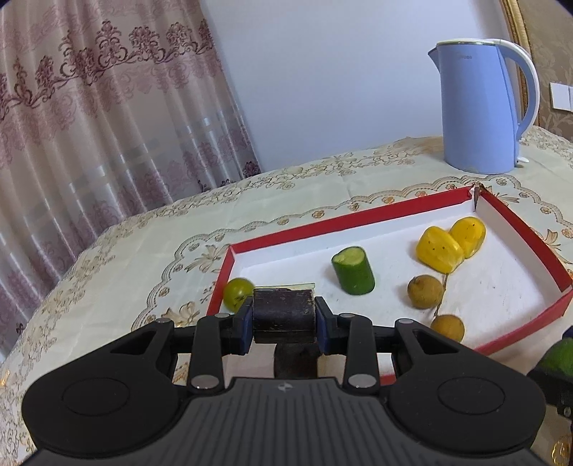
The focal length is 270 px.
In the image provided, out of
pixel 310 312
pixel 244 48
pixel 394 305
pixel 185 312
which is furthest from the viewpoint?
pixel 244 48

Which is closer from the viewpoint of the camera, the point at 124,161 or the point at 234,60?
the point at 124,161

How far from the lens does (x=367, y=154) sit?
21.87 inches

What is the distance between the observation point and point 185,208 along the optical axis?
576 mm

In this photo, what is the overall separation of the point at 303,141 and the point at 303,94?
0.228 m

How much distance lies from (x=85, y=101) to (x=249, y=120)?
0.791 m

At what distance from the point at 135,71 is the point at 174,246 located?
2.605ft

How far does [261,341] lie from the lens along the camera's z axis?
12.9 cm

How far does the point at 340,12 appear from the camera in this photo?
78.5cm

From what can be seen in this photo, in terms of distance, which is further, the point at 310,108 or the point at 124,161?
the point at 310,108

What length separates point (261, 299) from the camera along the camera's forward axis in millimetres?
132

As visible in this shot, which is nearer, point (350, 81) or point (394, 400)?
point (394, 400)

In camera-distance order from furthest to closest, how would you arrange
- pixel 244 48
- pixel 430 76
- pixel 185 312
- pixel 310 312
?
pixel 244 48 → pixel 430 76 → pixel 185 312 → pixel 310 312

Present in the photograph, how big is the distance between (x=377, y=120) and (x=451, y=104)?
29.82 inches

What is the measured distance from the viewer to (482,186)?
0.252 meters

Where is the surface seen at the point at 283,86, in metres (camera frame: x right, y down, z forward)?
(-0.004, -0.686, 1.068)

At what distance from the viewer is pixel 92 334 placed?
11.42 inches

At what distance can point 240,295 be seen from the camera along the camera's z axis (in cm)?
24.1

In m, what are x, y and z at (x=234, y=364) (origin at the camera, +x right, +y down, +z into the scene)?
(-0.043, 0.107, 0.209)

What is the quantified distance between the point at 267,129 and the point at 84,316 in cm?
113.5

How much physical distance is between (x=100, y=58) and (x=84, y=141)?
0.337m

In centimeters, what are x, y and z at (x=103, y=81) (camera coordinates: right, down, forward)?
(-66.3, -57.7, 68.5)

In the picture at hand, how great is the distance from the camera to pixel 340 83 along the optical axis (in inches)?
38.68
